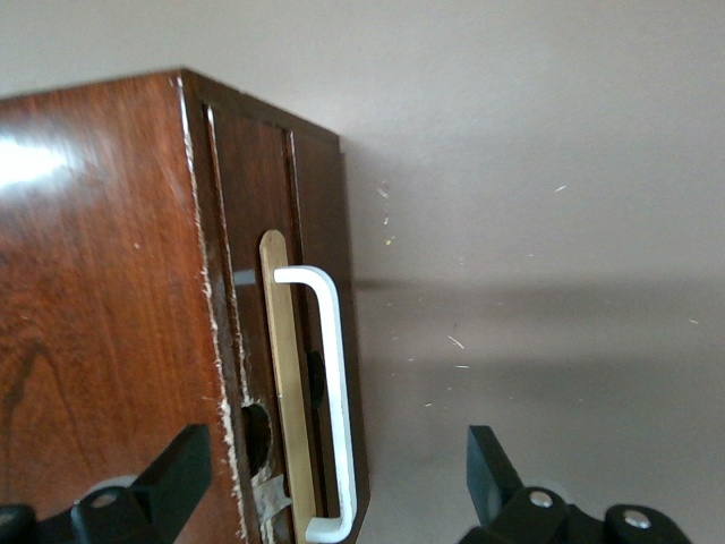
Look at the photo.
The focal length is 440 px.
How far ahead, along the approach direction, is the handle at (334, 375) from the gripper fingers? The handle at (334, 375): 0.070 meters.
